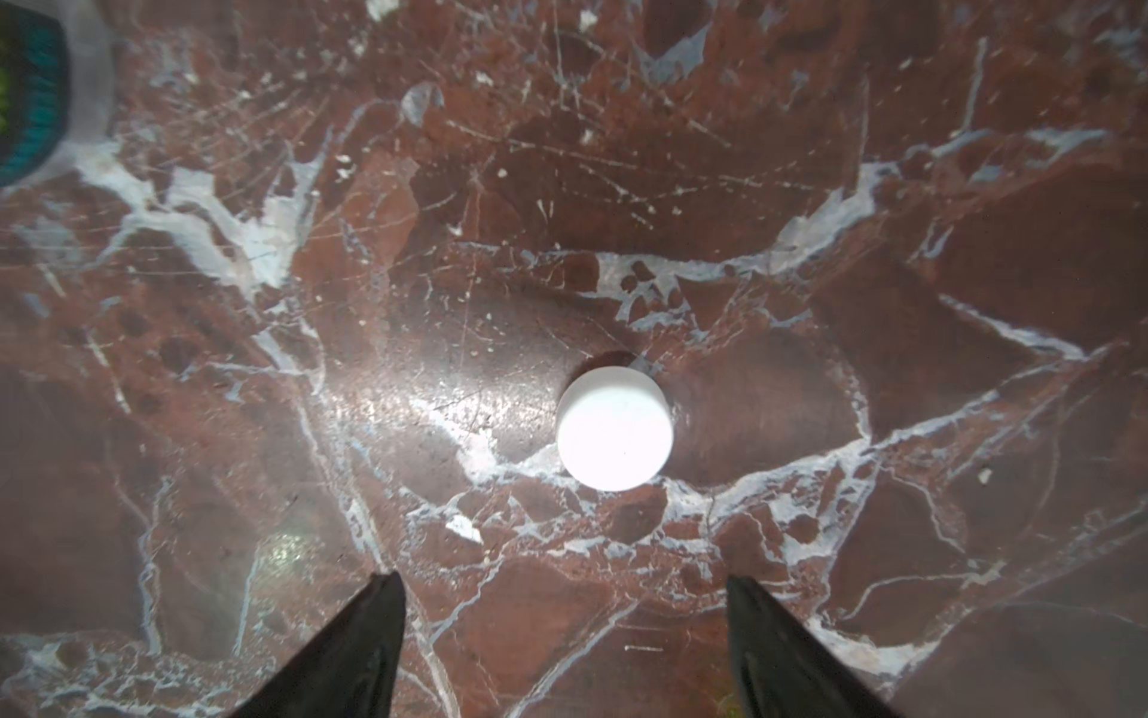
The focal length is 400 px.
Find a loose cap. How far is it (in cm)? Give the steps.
Location: (614, 429)
Endpoints: (614, 365), (614, 491)
Span in the image = 491 − 365 = 126 px
Actual span ≈ 4.2 cm
Depth = focal length × actual span / span in the image = 400 × 4.2 / 126 = 13.3 cm
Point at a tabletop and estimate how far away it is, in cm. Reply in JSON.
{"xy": [248, 436], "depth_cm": 15.0}
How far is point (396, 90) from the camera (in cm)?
11.0
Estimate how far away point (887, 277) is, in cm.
12.6
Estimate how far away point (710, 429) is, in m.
0.15
